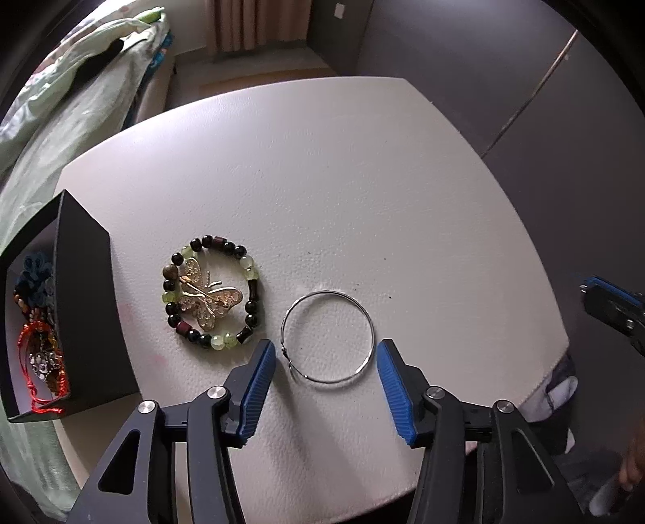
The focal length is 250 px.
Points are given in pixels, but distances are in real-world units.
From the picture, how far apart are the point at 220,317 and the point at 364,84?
275 millimetres

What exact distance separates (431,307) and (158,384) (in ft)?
0.550

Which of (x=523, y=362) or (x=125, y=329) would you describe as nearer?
(x=125, y=329)

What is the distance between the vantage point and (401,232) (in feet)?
0.511

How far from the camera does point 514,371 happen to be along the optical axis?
13.2cm

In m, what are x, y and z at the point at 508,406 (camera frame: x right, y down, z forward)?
(0.063, 0.043, 0.059)

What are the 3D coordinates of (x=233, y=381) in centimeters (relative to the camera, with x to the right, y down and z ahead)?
(-3.4, 3.8, 8.4)

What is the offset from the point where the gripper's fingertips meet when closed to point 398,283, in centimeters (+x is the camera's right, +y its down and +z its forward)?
(4.5, -3.3, 1.4)

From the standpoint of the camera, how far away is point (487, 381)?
0.422ft

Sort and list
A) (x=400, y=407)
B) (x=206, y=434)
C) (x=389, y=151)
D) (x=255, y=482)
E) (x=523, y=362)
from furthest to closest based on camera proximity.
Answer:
(x=389, y=151) → (x=523, y=362) → (x=255, y=482) → (x=400, y=407) → (x=206, y=434)

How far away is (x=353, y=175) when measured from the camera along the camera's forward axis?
0.166 metres

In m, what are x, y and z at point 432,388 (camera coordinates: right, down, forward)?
(0.038, 0.038, 0.076)

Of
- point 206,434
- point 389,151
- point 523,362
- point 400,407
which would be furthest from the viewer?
point 389,151

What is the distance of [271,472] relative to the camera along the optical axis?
0.330 feet

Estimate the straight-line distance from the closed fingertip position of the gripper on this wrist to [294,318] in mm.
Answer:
21

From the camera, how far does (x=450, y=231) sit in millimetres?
161

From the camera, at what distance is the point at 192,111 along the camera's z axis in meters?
0.173

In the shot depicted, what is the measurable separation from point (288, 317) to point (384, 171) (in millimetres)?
126

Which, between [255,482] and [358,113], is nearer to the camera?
[255,482]

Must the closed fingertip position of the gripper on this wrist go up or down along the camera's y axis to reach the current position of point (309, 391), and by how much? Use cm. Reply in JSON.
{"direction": "down", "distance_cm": 2.3}

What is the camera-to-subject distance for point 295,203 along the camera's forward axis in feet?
0.501

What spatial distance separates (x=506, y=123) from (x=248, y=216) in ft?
1.997

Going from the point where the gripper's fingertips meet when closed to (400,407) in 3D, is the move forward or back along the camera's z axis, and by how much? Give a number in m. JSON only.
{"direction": "back", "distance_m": 0.054}

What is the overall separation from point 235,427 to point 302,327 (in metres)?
0.071

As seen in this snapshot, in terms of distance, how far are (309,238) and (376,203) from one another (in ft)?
0.178

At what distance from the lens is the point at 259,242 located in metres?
0.142

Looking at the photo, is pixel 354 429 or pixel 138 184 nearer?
pixel 354 429
